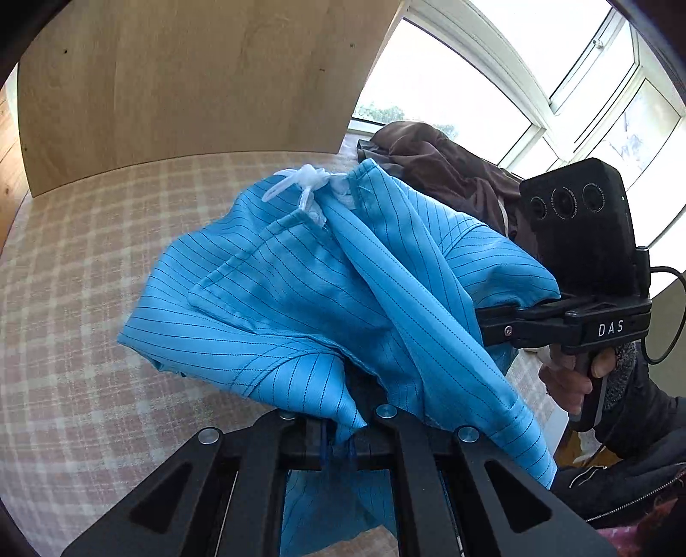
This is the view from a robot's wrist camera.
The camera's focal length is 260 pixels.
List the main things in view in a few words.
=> Blue pinstriped garment, checked bedding, wooden panel, dark brown cloth, windows, hand-held gripper
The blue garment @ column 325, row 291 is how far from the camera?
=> 9.3 centimeters
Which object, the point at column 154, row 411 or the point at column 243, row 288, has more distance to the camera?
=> the point at column 154, row 411
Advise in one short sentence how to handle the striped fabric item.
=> Grip a fold of the cloth firmly and lift it slowly so it doesn't slip or snag.
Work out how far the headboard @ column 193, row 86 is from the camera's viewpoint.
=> 25.0 centimeters
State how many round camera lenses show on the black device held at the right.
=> Three lenses
